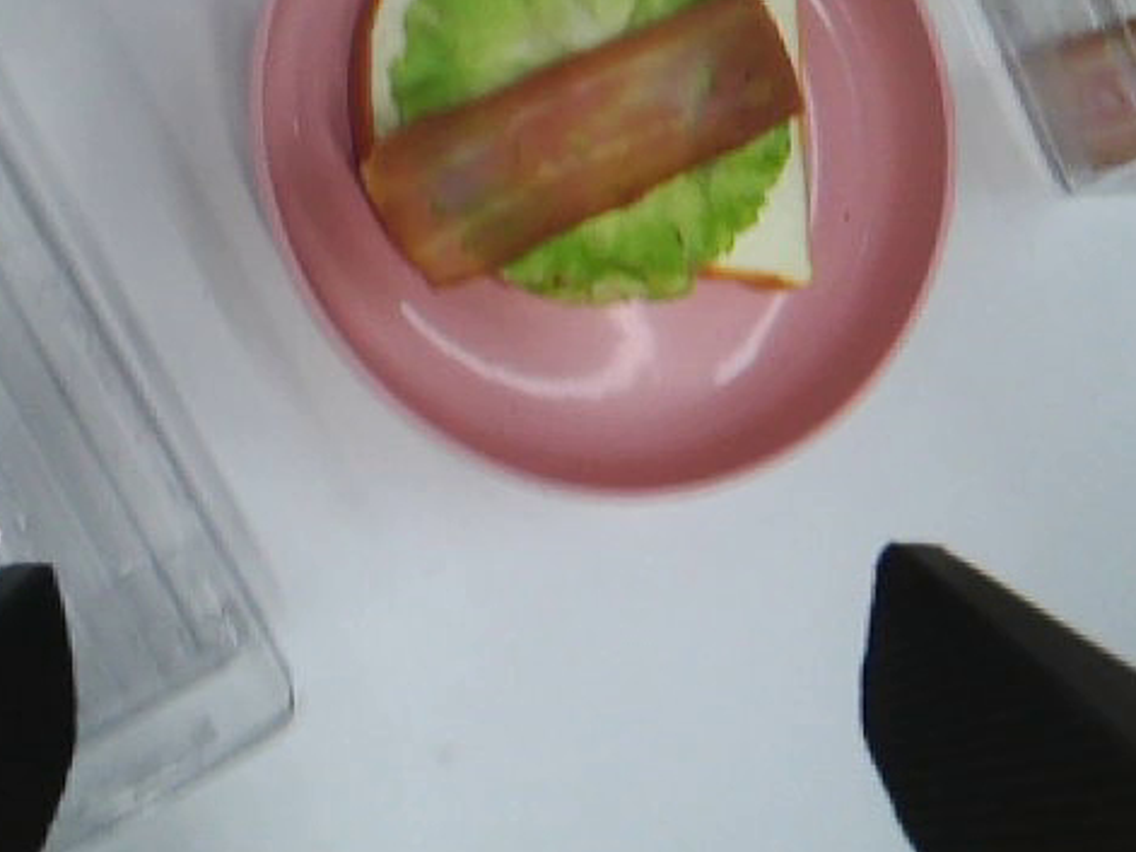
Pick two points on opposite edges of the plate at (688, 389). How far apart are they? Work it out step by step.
Actual span ≈ 20.4 cm
Opposite edges: (254, 143), (949, 143)
Span in the image = 949 - 254 = 695 px
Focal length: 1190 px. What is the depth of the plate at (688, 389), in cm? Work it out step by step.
Distance = focal length × actual span / span in the image = 1190 × 20.4 / 695 = 34.9 cm
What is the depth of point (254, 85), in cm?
30.2
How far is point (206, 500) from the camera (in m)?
0.320
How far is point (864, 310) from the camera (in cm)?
35.9
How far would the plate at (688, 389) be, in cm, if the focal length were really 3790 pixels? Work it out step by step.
Distance = focal length × actual span / span in the image = 3790 × 20.4 / 695 = 111.2 cm
